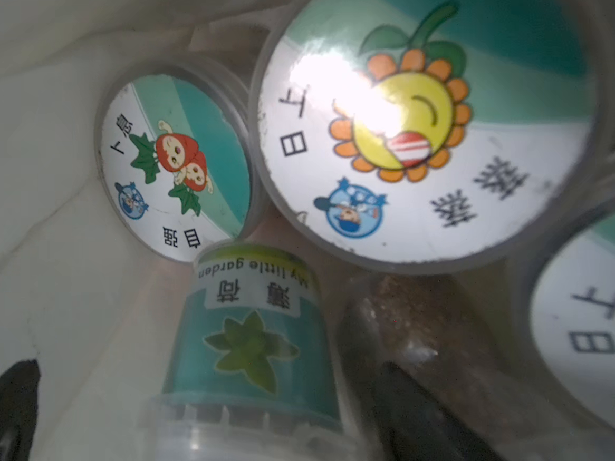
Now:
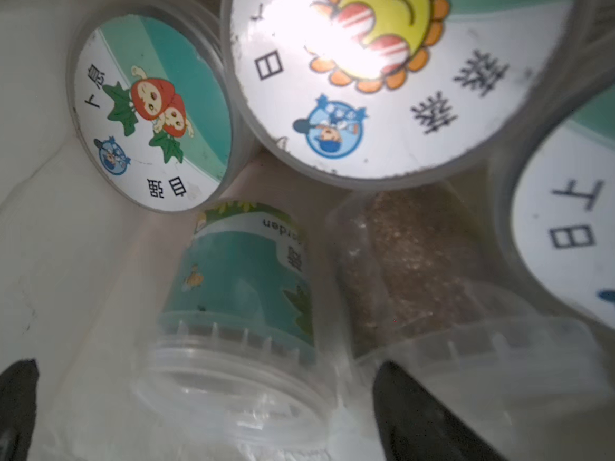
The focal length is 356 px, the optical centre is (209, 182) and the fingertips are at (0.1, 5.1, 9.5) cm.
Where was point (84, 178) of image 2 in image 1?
[102, 219]
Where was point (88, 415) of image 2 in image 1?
out of view
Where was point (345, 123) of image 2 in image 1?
[365, 207]
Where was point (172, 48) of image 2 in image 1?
[200, 110]
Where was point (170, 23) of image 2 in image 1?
[200, 87]
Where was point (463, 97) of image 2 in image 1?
[483, 197]
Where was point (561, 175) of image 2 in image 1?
[582, 281]
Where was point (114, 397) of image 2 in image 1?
[108, 448]
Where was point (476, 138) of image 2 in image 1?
[494, 237]
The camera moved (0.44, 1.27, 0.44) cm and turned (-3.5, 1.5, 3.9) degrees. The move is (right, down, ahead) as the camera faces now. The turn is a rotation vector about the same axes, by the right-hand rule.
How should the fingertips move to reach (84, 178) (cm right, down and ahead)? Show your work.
Same point in image 1: (102, 219)
Lens distortion: small, but non-square pixels can throw off triangulation
Estimated depth ≈ 15.9 cm
Right of the camera = (x - centre x) × depth / focal length = (84 - 209) × 15.9 / 356 = -5.6 cm
Down from the camera = (y - centre y) × depth / focal length = (178 - 182) × 15.9 / 356 = -0.2 cm
Offset = (right, down, depth) - fingertips = (-5.6, -0.2, 15.9) - (0.1, 5.1, 9.5) = (-5.7, -5.3, 6.4) cm
If I closed now, would that point be between the fingertips? no
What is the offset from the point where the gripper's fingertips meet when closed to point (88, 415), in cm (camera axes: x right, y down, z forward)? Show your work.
Same point in image 1: out of view, so can't triangulate
Estimated depth ≈ 12.9 cm
Right of the camera ≈ -4.4 cm
Down from the camera ≈ 7.9 cm
Offset = (right, down, depth) - fingertips = (-4.4, 7.9, 12.9) - (0.1, 5.1, 9.5) = (-4.5, 2.8, 3.4) cm
If I closed now, would that point be between the fingertips? no
